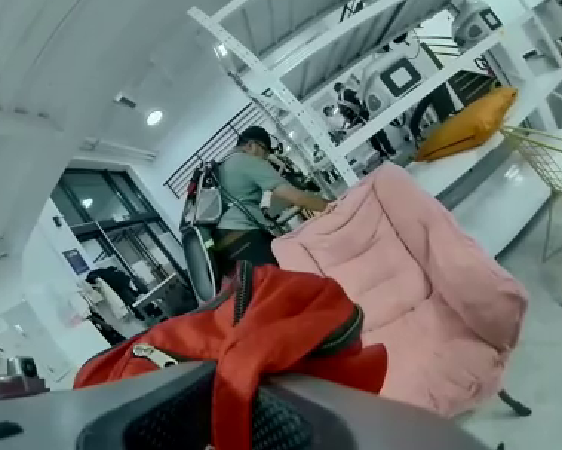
### For this image, determine the depth of point <103, 217>.
3.97 m.

### Of point <146, 89> and the seat at <417, 288>, which has the smaller depth?
The seat at <417, 288>.

### am i right that point <27, 245> is further from camera than point <141, 274>
Nope.

### Point <54, 323> vs point <128, 146>, which is nearer the lens?
Point <54, 323>.

### For this image, determine the depth of point <106, 104>.
1.57 m.

### Please compute the straight-line distance between point <54, 323> and the seat at <417, 288>.
3.24 m.

